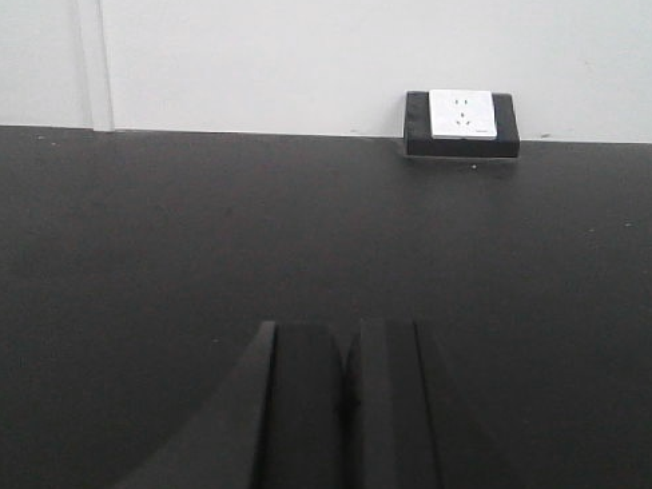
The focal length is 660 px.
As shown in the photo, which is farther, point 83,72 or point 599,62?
point 83,72

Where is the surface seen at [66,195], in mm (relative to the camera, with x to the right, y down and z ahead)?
(-271, -52, 696)

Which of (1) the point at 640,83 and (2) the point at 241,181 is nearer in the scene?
(2) the point at 241,181

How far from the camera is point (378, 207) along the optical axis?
2.220 feet

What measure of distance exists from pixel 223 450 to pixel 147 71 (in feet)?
2.912

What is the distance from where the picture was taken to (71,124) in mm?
941

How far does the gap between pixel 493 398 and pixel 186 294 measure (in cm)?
24.1

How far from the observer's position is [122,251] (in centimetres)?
57.6

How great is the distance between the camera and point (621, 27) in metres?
0.826

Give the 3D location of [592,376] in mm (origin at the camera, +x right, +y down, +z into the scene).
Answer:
(170, 84, 422)

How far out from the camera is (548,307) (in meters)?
0.496

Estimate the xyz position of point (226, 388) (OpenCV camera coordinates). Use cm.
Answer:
(-1.4, 2.1, 9.8)

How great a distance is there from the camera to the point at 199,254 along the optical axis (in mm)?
572

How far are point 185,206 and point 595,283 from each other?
0.394 meters

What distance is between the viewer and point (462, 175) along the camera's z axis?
0.767 meters

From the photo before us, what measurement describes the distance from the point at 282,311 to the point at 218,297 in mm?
54

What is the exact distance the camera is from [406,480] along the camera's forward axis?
79 mm

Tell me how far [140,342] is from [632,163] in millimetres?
652

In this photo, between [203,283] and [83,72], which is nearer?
[203,283]

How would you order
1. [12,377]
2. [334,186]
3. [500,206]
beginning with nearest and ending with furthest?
[12,377] < [500,206] < [334,186]

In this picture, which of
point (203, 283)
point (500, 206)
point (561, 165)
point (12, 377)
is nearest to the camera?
point (12, 377)

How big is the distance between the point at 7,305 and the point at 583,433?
1.315ft

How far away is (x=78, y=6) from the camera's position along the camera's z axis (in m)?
0.868
